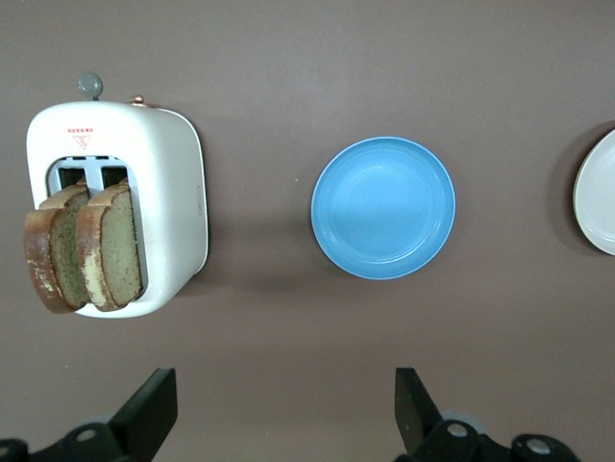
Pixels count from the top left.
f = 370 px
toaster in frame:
Yes.
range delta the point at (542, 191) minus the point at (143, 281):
0.138 metres.
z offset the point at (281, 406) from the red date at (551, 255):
No red date visible.
